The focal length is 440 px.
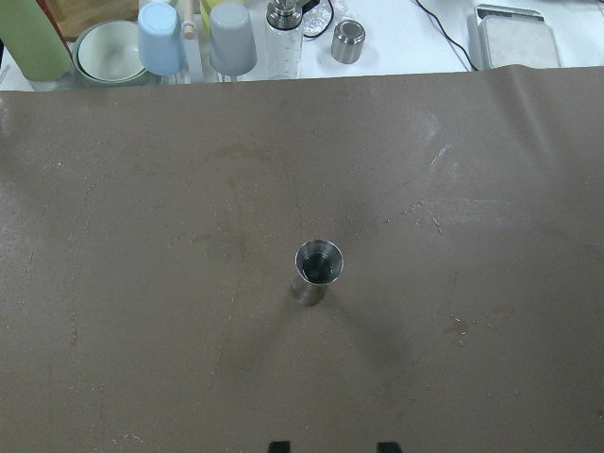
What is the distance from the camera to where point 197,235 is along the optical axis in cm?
55.2

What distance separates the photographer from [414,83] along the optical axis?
2.224 ft

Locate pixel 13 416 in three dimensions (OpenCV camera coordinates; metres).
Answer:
(-0.302, 0.196, 0.455)

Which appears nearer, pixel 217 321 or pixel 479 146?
pixel 217 321

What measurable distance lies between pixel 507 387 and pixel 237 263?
1.152 ft

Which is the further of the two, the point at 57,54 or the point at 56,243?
the point at 57,54

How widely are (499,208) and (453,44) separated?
0.420 m

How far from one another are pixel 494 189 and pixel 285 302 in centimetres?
33.5

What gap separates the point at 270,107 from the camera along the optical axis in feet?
2.089

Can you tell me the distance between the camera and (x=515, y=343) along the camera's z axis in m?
0.534

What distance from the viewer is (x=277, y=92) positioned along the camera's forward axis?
64.7 centimetres

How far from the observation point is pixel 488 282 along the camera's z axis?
1.842ft

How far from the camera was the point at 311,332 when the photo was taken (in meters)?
0.518

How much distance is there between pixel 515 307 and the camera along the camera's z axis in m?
0.551

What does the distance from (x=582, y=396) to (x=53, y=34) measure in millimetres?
832

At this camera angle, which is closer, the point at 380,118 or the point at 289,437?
the point at 289,437

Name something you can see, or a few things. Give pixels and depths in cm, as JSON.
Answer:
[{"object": "steel jigger", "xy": [320, 269], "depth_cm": 46.6}]

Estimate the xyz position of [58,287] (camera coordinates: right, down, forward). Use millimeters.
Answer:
(-285, 68, 512)
